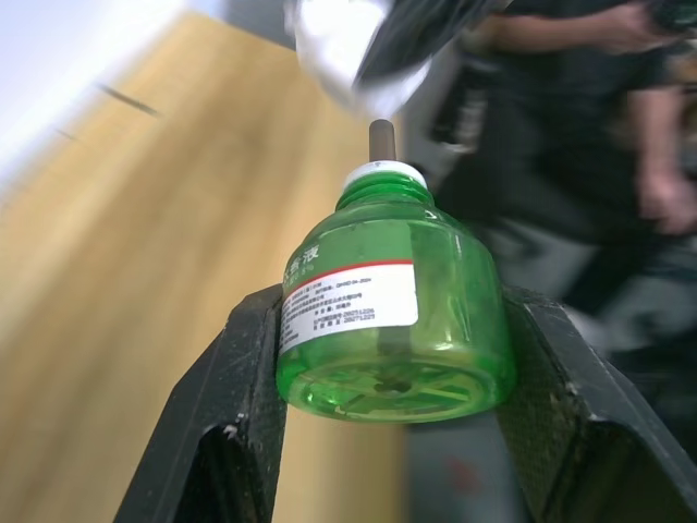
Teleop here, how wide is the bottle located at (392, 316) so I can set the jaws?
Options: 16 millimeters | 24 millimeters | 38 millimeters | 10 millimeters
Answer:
38 millimeters
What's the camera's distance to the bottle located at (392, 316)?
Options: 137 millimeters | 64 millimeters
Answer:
64 millimeters
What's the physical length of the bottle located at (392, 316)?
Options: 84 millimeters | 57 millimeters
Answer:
57 millimeters
